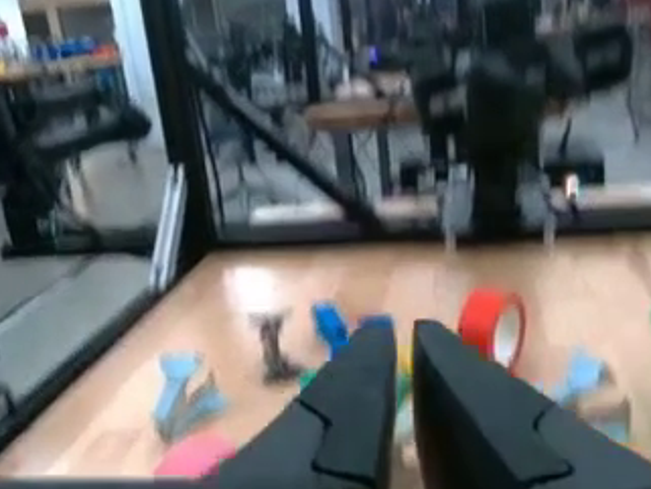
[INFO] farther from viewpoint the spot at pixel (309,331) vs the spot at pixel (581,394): the spot at pixel (309,331)
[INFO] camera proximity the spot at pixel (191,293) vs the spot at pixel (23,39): the spot at pixel (191,293)
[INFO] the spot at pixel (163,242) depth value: 76cm
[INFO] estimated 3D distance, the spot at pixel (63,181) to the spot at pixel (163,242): 21cm
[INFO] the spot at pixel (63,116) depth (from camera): 87cm
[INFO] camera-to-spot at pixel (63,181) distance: 88cm
